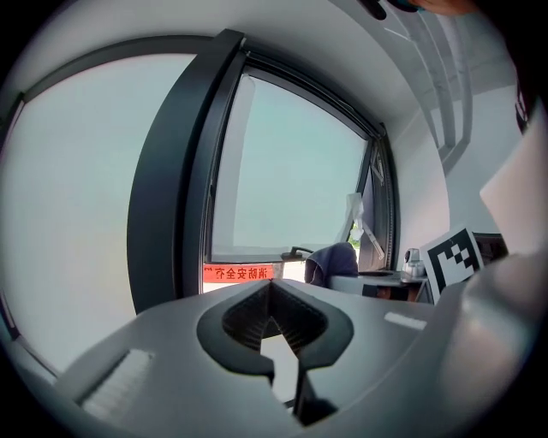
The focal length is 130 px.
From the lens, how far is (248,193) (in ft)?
1.611

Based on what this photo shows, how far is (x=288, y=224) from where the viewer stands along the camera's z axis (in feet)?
1.964

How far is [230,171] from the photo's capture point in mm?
437

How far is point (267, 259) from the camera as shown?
590 mm

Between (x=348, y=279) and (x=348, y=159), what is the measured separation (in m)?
0.720

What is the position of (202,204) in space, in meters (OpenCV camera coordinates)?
(-0.117, -0.023, 0.199)

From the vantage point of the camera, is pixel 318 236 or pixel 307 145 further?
pixel 318 236

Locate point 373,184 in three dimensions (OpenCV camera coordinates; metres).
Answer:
(0.608, -0.201, 0.652)

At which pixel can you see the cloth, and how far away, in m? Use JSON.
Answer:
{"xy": [333, 259], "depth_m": 0.179}

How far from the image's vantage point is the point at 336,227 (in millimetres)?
731

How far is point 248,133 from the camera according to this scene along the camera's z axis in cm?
42.4

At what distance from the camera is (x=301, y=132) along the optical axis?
0.499 metres

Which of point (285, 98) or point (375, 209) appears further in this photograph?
point (375, 209)

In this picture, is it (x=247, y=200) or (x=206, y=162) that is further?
(x=247, y=200)

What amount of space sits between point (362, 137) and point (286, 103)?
0.528 meters

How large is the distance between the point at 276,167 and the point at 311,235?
39.4cm

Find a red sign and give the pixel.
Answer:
[235,273]

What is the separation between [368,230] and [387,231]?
4.56 inches

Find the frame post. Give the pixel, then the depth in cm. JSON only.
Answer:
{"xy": [172, 189], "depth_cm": 16.0}

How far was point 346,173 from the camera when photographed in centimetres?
65.5
